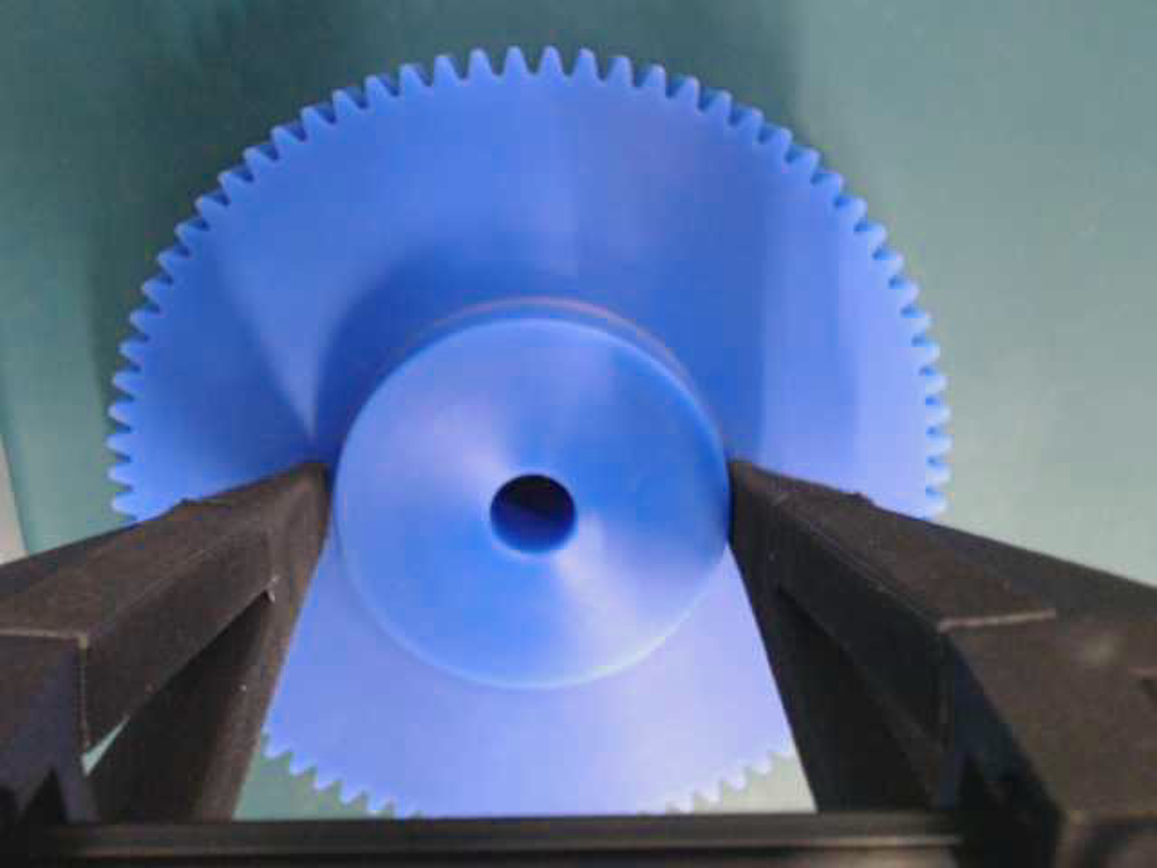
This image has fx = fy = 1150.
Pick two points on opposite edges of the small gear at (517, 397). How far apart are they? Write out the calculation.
Real span ≈ 11.8 cm
Endpoints: (332, 99), (746, 766)
Span in pixels = √((746 − 332)² + (766 − 99)²) = 785 px
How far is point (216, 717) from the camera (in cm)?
13.1
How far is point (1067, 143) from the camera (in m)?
0.169
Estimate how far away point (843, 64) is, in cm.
16.4
